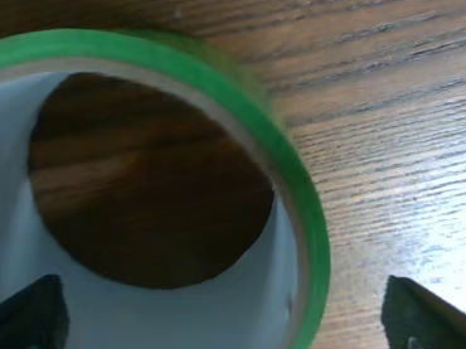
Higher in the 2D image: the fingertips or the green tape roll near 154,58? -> The green tape roll near 154,58
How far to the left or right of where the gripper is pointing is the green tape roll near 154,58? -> Left: 0.5 inches
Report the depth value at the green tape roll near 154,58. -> 2.7 inches
